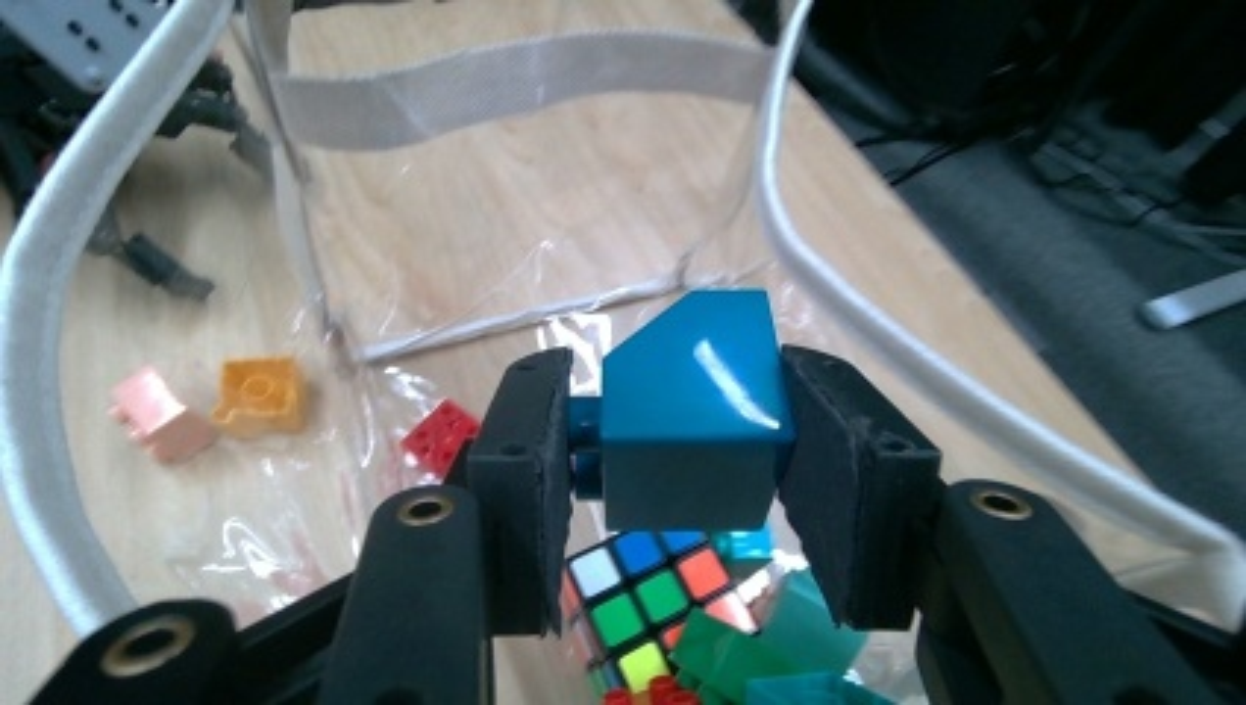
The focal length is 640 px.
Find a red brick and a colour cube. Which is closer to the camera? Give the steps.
Red brick: at (439, 436), depth ≈ 29.5 cm
Colour cube: at (639, 586), depth ≈ 23.4 cm
Comparison: 23.4 < 29.5
Closer: colour cube
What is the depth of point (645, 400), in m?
0.088
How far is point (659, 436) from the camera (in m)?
0.084
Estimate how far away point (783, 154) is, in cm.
47.0
